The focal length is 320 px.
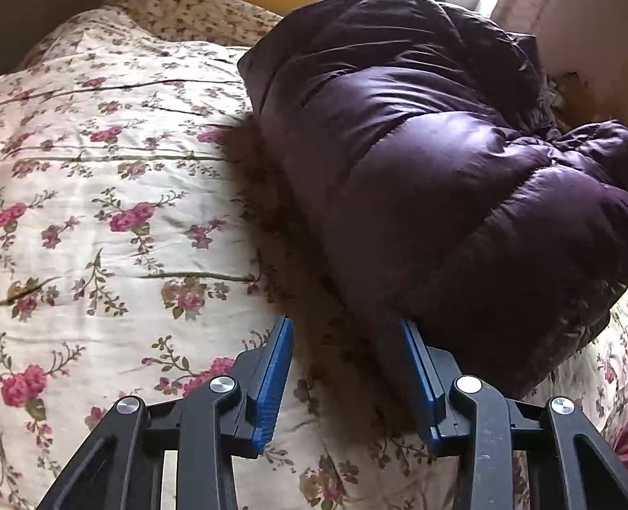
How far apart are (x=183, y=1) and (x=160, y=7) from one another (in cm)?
6.7

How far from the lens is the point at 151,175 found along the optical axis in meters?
0.21

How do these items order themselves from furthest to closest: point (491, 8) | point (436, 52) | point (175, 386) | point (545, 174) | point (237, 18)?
point (491, 8)
point (237, 18)
point (436, 52)
point (175, 386)
point (545, 174)

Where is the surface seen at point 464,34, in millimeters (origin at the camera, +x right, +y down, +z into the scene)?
(98, -150, 163)

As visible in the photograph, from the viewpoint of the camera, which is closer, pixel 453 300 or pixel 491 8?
pixel 453 300

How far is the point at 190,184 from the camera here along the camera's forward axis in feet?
0.70

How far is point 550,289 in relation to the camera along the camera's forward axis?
0.290ft

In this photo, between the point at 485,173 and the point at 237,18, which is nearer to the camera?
the point at 485,173

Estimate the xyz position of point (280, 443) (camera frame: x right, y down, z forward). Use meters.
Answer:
(-0.016, 0.082, 0.124)

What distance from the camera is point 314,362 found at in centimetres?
15.7

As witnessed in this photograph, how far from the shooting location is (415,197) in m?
0.12

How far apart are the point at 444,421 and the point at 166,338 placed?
0.418 feet

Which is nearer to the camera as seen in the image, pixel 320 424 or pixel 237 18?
pixel 320 424

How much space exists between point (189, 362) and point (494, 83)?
0.776 ft

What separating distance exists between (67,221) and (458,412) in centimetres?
22.2

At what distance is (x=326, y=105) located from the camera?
15.9 cm

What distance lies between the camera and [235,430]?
0.07m

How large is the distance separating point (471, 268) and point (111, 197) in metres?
0.21

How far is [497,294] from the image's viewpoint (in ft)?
0.32

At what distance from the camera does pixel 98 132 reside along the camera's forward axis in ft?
0.72

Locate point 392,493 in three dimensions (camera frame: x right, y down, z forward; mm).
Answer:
(33, 112, 117)

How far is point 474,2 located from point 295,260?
1.65 metres

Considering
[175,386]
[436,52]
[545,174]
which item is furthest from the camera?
[436,52]
